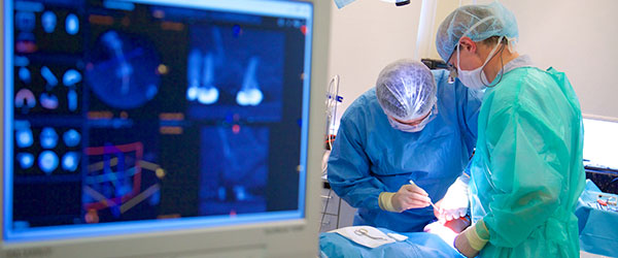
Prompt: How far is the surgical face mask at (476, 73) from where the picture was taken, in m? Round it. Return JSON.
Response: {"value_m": 1.6}

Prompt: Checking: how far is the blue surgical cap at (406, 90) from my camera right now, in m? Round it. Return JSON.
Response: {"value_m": 1.6}

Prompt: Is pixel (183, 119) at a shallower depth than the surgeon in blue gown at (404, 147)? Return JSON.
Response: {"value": true}

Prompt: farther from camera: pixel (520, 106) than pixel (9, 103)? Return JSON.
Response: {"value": true}

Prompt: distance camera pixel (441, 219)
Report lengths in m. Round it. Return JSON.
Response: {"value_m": 1.7}

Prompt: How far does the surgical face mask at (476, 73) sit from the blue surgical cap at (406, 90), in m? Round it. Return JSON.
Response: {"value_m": 0.2}

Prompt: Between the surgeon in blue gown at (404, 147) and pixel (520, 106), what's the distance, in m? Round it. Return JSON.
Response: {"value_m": 0.5}

